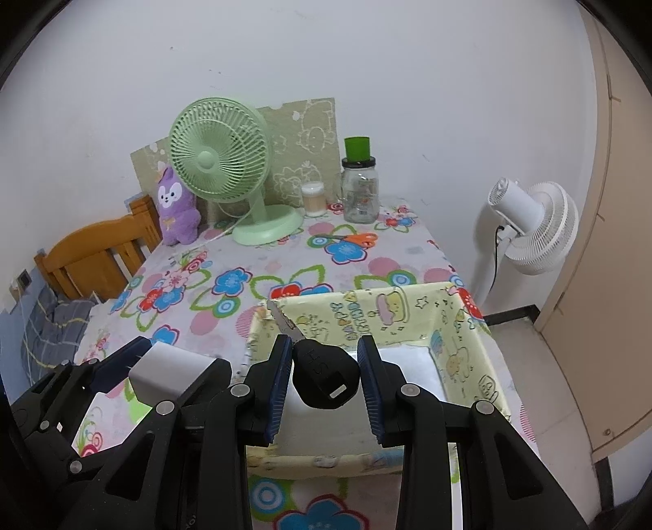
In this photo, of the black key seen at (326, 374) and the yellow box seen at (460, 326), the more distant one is the yellow box.
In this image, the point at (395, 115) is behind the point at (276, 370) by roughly 16.7 in.
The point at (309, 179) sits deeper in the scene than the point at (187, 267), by 4.8 in.
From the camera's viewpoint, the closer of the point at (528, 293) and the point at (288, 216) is the point at (288, 216).
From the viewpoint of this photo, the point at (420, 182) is 24.7 in away.
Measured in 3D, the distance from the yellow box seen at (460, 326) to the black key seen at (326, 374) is 6.1 in.
